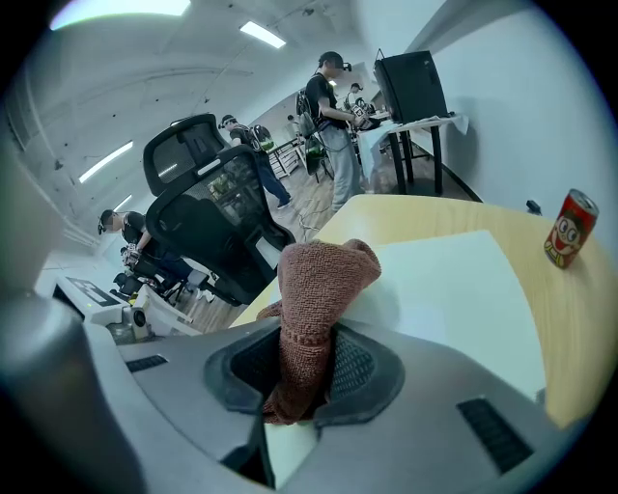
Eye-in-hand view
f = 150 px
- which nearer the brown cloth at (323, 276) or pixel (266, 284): The brown cloth at (323, 276)
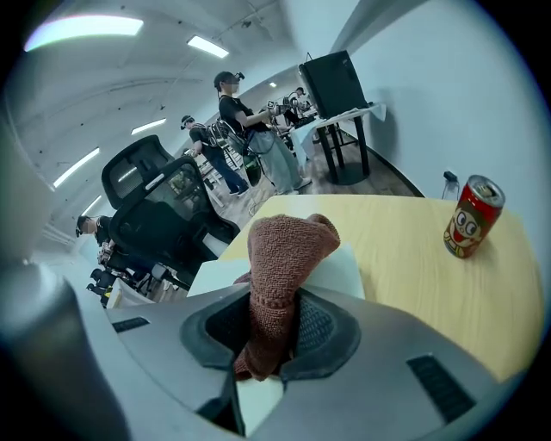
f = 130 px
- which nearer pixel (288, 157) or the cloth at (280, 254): The cloth at (280, 254)
